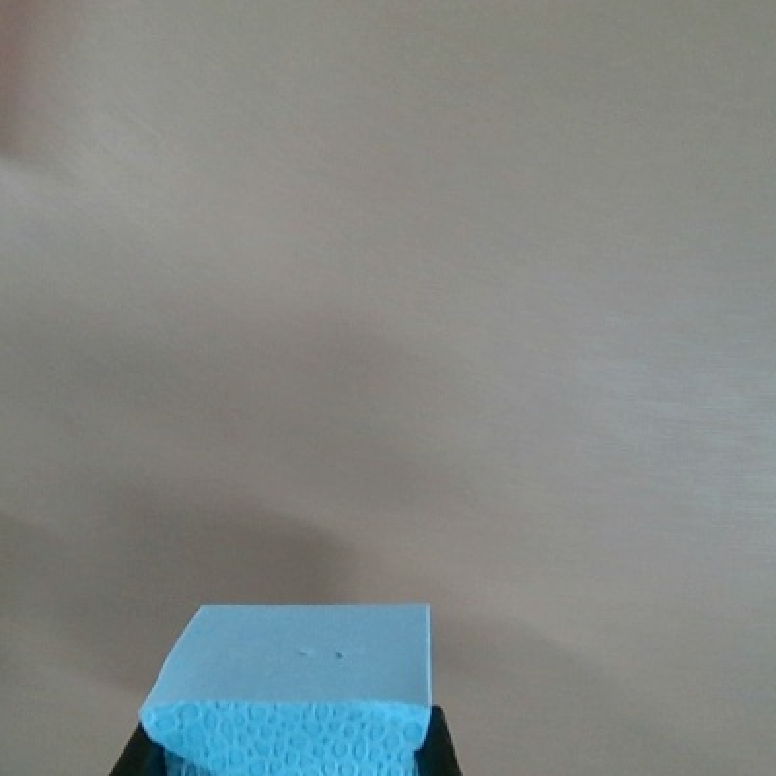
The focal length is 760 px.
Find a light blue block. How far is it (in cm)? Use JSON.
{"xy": [288, 710], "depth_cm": 13.7}
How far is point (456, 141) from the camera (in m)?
0.23
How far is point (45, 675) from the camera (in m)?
0.27
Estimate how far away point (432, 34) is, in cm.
22.4
